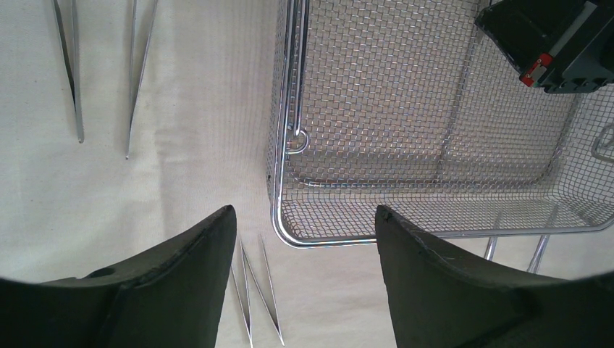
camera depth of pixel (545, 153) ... 337 millimeters.
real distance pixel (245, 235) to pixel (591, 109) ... 380 millimeters.
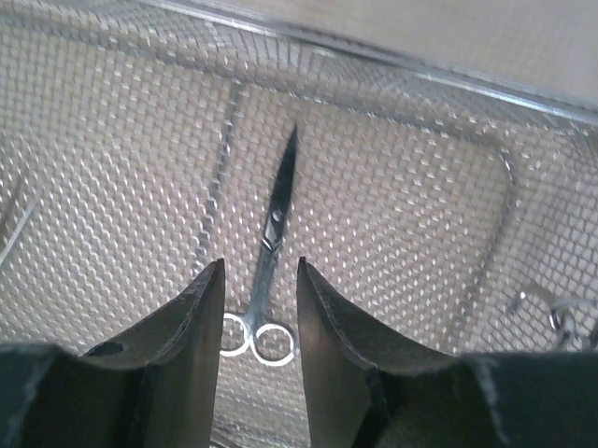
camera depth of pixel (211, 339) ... 104 millimeters.
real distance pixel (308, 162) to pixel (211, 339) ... 127 millimeters.
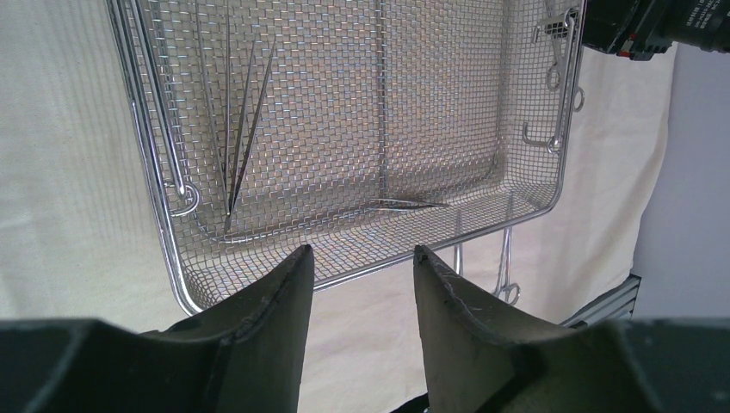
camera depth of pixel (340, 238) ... 305 millimeters.
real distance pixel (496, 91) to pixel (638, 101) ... 336 millimeters.
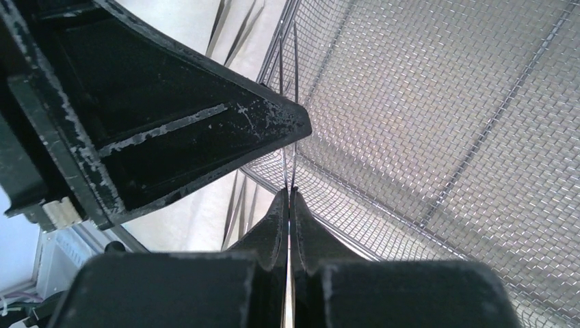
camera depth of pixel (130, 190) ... 97 millimeters.
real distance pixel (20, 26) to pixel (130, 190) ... 51 millimeters.
